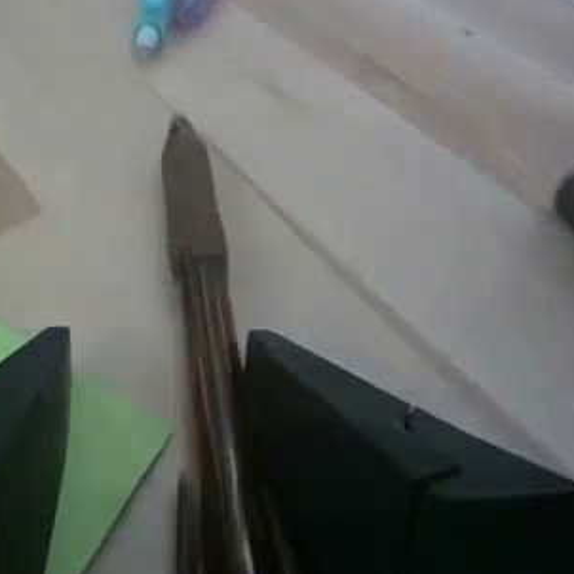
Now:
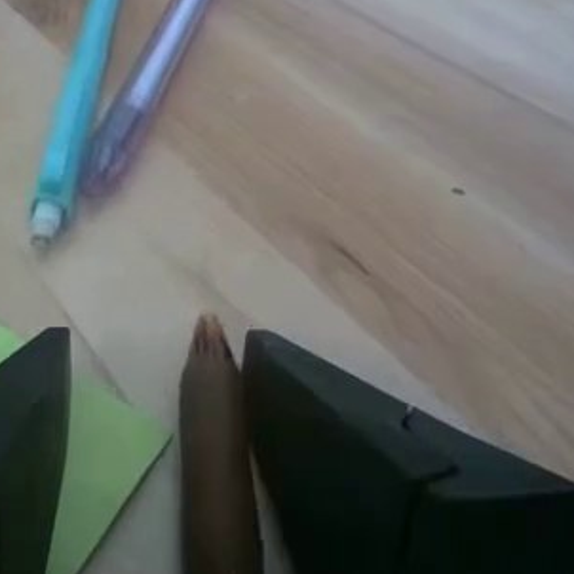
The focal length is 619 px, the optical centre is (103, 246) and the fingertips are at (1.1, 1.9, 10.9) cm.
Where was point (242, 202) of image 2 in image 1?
[298, 38]
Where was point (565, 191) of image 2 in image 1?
[553, 35]
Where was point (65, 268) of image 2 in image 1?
[162, 78]
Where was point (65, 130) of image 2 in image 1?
out of view
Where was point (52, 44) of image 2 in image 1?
out of view
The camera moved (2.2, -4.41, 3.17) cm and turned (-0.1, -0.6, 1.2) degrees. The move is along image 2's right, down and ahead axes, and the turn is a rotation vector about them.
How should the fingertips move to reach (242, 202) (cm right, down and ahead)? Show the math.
Match in image 1: (298, 38)
Lens distortion: small
With the camera's turn undone = (298, 38) rotated by (0.1, 0.6, -1.2) degrees = (301, 32)
Disparity in y = 32 - 202 = -170 px
Pixels from centre = 32 - 246 = -214 px
Depth = (focal length * move down - pixels from centre * move ahead) / disparity = (619 * (-4.41) - (-214) * 3.17) / (-170) = (-2729.79 - (-678.38)) / (-170) = -2051.41 / (-170) = 12.1 cm
Right of the camera = (x - centre x) * depth / focal length = (242 - 103) * 12.1 / 619 = 2.7 cm
Down from the camera = (y - centre y) * depth / focal length = (202 - 246) * 12.1 / 619 = -0.9 cm
Offset = (right, down, depth) - fingertips = (2.7, -0.9, 12.1) - (1.1, 1.9, 10.9) = (1.6, -2.8, 1.2) cm
Between the fingers? no
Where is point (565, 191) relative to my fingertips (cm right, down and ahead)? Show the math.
Match in image 1: (553, 35)
Lens distortion: small
With the camera's turn undone = (553, 35) rotated by (0.1, 0.6, -1.2) degrees = (559, 23)
Disparity in y = 23 - 191 = -168 px
Pixels from centre = 23 - 246 = -223 px
Depth = (focal length * move down - pixels from centre * move ahead) / disparity = (619 * (-4.41) - (-223) * 3.17) / (-168) = (-2729.79 - (-706.91)) / (-168) = -2022.88 / (-168) = 12.0 cm
Right of the camera = (x - centre x) * depth / focal length = (565 - 103) * 12.0 / 619 = 9.0 cm
Down from the camera = (y - centre y) * depth / focal length = (191 - 246) * 12.0 / 619 = -1.1 cm
Offset = (right, down, depth) - fingertips = (9.0, -1.1, 12.0) - (1.1, 1.9, 10.9) = (7.9, -3.0, 1.1) cm
Between the fingers? no
